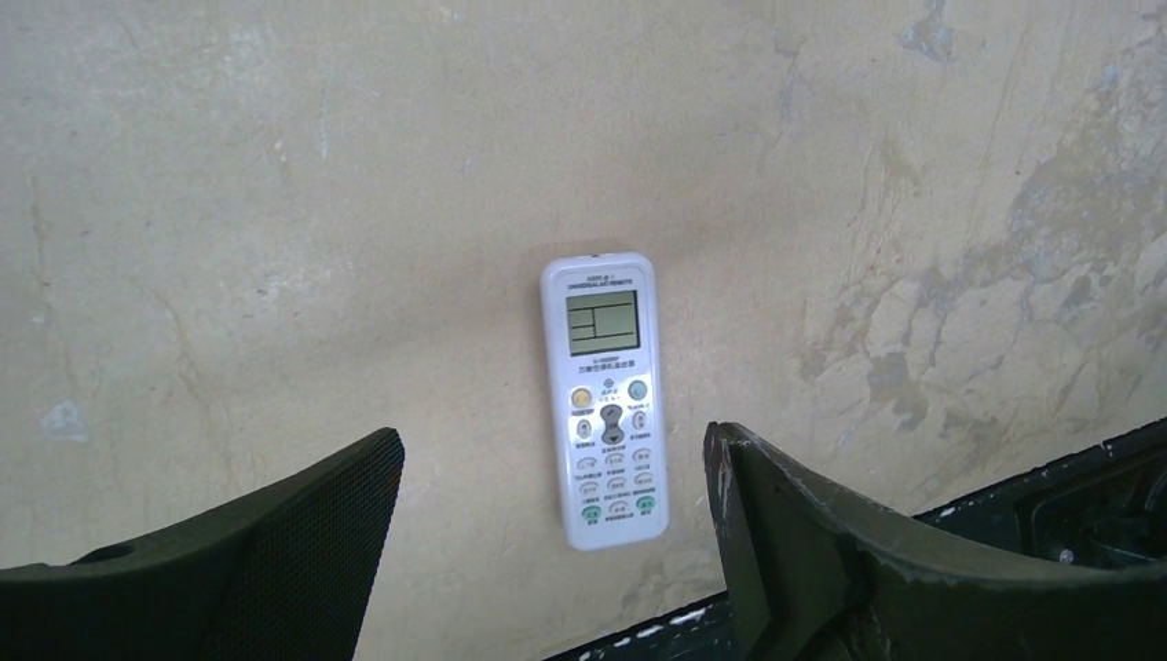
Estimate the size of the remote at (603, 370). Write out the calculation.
Physical span ~ 13.0 cm
Edges: (595, 254), (615, 544)
Apparent span = sqrt((615 - 595)**2 + (544 - 254)**2) = 291 px
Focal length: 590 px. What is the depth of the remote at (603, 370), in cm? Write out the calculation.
Depth = focal length * physical span / apparent span = 590 * 13.0 / 291 = 26.4 cm
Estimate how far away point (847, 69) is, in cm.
27.9
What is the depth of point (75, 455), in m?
0.23
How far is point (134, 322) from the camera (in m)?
0.23
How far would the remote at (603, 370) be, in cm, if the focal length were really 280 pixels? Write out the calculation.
Depth = focal length * physical span / apparent span = 280 * 13.0 / 291 = 12.5 cm
